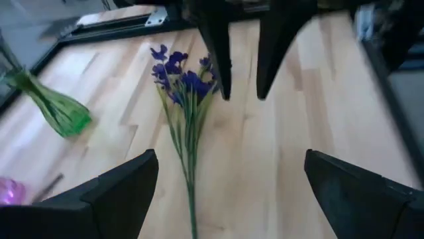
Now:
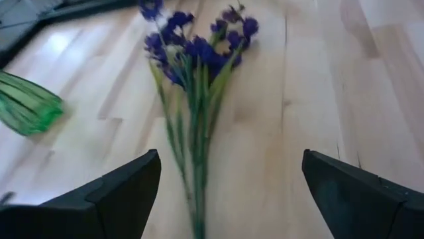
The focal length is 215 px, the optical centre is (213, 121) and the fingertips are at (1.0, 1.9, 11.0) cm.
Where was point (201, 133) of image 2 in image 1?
[192, 136]
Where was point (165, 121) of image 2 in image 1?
[169, 127]
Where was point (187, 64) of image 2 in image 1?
[183, 88]
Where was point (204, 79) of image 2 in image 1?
[194, 100]
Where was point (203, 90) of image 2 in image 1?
[193, 108]
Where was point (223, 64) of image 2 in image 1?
[207, 90]
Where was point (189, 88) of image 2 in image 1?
[184, 106]
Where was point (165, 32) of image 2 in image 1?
[167, 65]
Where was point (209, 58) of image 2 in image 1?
[198, 87]
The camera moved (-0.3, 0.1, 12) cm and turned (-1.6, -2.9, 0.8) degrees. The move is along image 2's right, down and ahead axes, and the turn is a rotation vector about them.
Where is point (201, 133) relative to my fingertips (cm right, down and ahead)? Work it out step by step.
In image 1: (192, 136)
Lens distortion: small
With the camera's turn undone = (192, 136) rotated by (1.6, 2.9, -0.8) degrees = (203, 130)
Disparity in y = 130 − 133 = -3 px, too small to triangulate
Depth ≈ 20.4 cm
Right of the camera = (x − centre x) × depth ÷ focal length = (201 − 213) × 20.4 ÷ 215 = -1.1 cm
Down from the camera = (y − centre y) × depth ÷ focal length = (133 − 121) × 20.4 ÷ 215 = 1.1 cm
From the fingertips = (right, down, depth) − fingertips = (-1.1, 1.1, 20.4) − (1.0, 1.9, 11.0) = (-2.1, -0.8, 9.4) cm
Would closing now pinch that exact spot? no
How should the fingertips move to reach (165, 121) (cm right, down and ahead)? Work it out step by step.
In image 1: (169, 127)
Lens distortion: small
With the camera's turn undone = (169, 127) rotated by (1.6, 2.9, -0.8) degrees = (180, 121)
Disparity in x = 180 − 165 = 15 px
Pixels from centre = 180 − 213 = -33 px
Depth = (focal length × move right − pixels from centre × move ahead) ÷ disparity = (215 × (-0.3) − (-33) × 12) ÷ 15 = (-64.5 − (-396)) ÷ 15 = 331.5 ÷ 15 = 22.1 cm
Right of the camera = (x − centre x) × depth ÷ focal length = (165 − 213) × 22.1 ÷ 215 = -4.9 cm
Down from the camera = (y − centre y) × depth ÷ focal length = (121 − 121) × 22.1 ÷ 215 = 0.0 cm
From the fingertips = (right, down, depth) − fingertips = (-4.9, 0.0, 22.1) − (1.0, 1.9, 11.0) = (-5.9, -1.9, 11.1) cm
Would closing now pinch that exact spot? no
